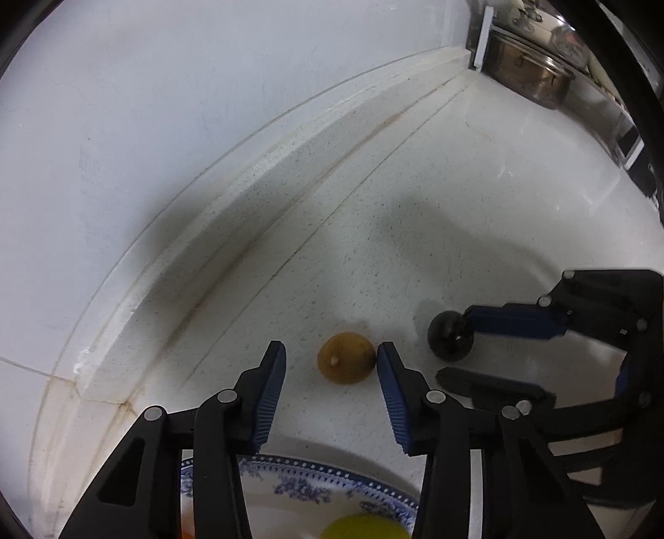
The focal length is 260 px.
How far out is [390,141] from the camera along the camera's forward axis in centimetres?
22.0

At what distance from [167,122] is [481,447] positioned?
178 mm

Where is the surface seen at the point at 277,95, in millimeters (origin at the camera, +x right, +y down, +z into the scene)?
(-33, -107, 131)

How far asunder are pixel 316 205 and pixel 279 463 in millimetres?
167

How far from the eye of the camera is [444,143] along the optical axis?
221 mm

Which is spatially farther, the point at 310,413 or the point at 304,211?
the point at 304,211

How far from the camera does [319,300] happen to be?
154 mm

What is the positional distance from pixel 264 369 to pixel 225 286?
0.085m

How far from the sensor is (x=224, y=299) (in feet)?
0.514

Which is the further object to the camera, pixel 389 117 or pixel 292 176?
pixel 389 117

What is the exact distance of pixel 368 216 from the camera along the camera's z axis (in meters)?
0.181

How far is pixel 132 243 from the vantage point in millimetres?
105

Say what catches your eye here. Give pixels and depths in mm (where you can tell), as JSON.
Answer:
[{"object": "metal pot", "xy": [532, 78]}, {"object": "small brownish-yellow fruit", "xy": [345, 362], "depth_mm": 116}]

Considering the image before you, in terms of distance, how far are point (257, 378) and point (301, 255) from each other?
0.313ft

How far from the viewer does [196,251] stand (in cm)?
13.3

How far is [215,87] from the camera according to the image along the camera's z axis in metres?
0.096

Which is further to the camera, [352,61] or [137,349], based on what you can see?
[352,61]

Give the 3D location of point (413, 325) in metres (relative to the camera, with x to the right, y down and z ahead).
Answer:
(0.047, 0.032, 0.143)
